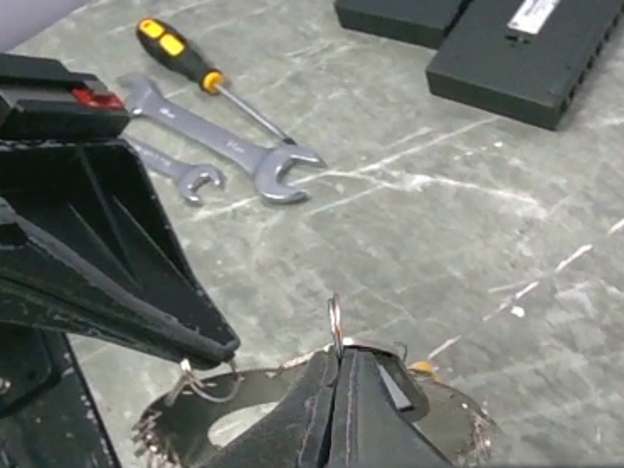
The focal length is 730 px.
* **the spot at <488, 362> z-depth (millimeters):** 418
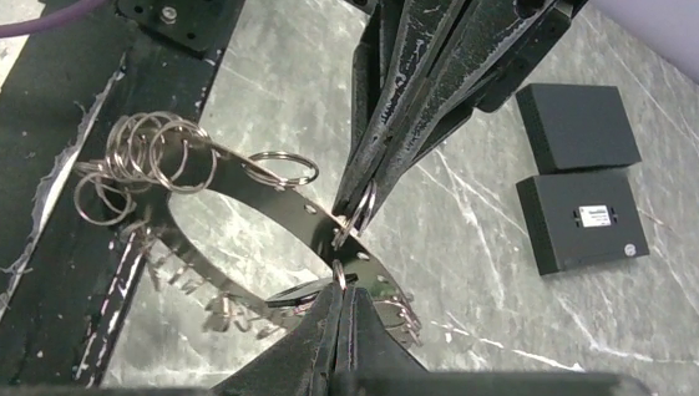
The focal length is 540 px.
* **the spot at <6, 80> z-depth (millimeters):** 361
